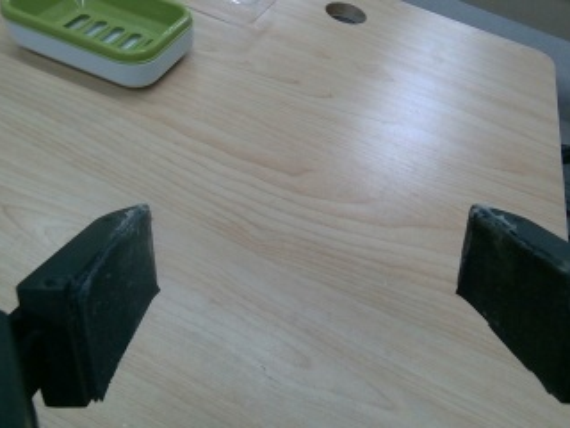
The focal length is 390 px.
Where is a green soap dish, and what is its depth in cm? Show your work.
Position in the image: (120, 49)
Endpoints: (18, 43), (191, 43)
Apparent size = 191 - 18 = 173 px
Actual size: about 13.5 cm
Distance = focal length * actual size / apparent size = 390 * 13.5 / 173 = 30.4 cm
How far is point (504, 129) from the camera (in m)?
0.362
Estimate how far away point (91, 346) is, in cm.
6.7
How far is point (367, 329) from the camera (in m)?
0.223
